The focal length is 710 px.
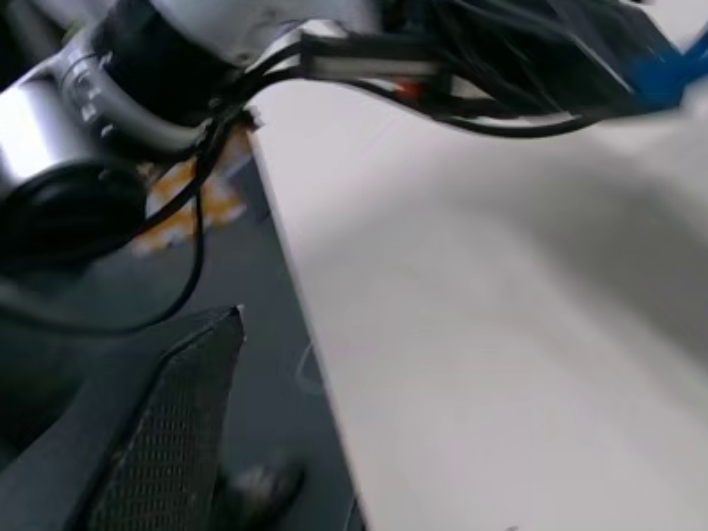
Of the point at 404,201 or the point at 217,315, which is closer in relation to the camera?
the point at 217,315

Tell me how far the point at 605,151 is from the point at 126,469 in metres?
0.304

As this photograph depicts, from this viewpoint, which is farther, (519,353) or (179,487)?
(519,353)

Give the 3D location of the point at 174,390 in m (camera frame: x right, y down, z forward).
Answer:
(-0.019, 0.013, 0.077)

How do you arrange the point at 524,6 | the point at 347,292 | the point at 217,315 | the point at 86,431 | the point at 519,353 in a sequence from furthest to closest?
the point at 347,292
the point at 519,353
the point at 524,6
the point at 217,315
the point at 86,431

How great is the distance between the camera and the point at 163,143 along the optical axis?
12.52 inches

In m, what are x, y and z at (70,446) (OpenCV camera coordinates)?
(-0.026, 0.017, 0.067)

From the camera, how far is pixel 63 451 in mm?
66

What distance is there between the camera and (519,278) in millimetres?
302

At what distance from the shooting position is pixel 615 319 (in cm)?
26.2

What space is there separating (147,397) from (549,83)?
0.379 ft

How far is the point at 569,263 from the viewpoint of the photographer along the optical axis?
29.3 centimetres

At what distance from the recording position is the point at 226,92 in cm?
31.2

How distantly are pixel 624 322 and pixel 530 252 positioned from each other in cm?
6.2

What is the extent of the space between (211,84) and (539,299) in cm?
16.6

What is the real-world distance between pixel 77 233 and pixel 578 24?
9.43 inches

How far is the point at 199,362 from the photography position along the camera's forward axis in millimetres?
85

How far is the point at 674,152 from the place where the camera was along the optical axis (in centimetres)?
30.1

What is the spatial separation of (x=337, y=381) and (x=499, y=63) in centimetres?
18.3

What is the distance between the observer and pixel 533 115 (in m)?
0.170

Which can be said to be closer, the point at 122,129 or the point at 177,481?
the point at 177,481

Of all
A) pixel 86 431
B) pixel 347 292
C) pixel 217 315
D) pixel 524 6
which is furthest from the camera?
pixel 347 292

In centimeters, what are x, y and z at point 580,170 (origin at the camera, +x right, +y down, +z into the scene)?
(10.8, -4.5, 32.6)
